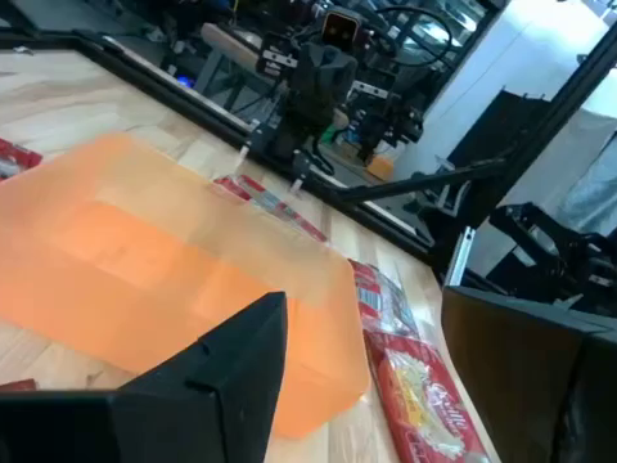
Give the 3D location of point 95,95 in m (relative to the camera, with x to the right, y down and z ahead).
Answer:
(-0.316, -0.201, 0.629)

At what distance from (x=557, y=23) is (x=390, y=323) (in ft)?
10.999

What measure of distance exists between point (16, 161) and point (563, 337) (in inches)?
16.67

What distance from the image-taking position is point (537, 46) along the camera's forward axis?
299.5cm

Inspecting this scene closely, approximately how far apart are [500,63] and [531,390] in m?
3.609

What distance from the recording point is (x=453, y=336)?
9.3 centimetres

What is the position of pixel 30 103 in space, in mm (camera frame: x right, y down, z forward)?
(-328, -151, 501)

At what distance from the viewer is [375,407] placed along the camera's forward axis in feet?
1.274

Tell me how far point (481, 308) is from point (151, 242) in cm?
36.7

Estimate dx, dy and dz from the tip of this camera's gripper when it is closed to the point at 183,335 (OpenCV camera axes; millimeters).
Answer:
(-91, 43, 146)

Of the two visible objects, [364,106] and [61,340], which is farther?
[364,106]

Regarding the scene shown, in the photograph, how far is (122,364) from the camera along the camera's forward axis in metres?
0.270

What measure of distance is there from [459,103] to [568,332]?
3.574 m

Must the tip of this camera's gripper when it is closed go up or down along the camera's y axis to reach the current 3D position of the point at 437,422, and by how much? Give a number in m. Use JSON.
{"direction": "down", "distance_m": 0.165}

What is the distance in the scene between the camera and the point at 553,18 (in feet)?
9.591

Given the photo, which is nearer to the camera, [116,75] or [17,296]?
[17,296]

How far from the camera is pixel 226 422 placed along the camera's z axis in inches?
2.58

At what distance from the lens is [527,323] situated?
0.070 metres

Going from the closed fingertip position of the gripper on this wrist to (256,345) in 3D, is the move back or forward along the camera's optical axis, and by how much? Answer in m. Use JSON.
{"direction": "back", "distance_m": 0.030}

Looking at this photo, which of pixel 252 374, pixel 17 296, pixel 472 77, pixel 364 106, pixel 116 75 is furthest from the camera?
pixel 472 77

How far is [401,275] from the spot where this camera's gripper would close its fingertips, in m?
0.629

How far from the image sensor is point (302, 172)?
77.1 cm

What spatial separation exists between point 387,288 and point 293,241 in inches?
9.84

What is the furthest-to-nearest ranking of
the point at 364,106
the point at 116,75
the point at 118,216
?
the point at 116,75 → the point at 364,106 → the point at 118,216

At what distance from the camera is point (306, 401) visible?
0.274m

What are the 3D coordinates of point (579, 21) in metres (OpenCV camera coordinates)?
(1.926, -1.496, 2.869)

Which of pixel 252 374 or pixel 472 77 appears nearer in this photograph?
pixel 252 374
